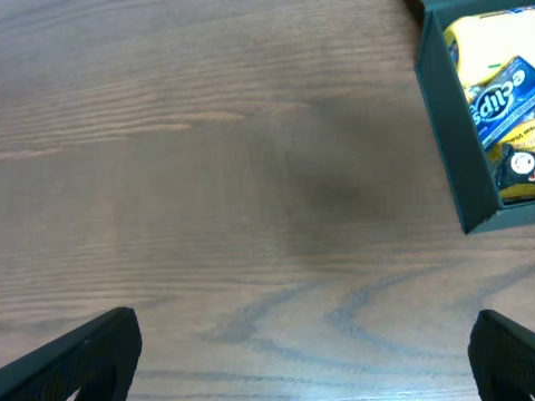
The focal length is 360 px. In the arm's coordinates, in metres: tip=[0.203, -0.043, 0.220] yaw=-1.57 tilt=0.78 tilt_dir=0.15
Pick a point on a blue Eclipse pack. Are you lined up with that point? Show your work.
Blue Eclipse pack: pixel (519, 88)
Spot straight below the gripper: (338, 322)
Gap right in the image ≈ 0.154 m
Gap up in the image ≈ 0.185 m
Image right, in the arm's axes = (cos(yaw), sin(yaw)) = (cos(-1.57), sin(-1.57)) = (0.001, -1.000)
Image up, in the arm's axes = (-sin(yaw), cos(yaw)) = (1.000, 0.001)
Move = gap right · image right + gap up · image up = 0.154 · (0.001, -1.000) + 0.185 · (1.000, 0.001) = (0.185, -0.154) m
Goal = tip + move = (0.203, -0.043) + (0.185, -0.154) = (0.388, -0.197) m
Distance to move = √(0.185² + (-0.154)²) = 0.241 m
Lined up (within 0.02 m)? 0.241 ≥ 0.02, so no
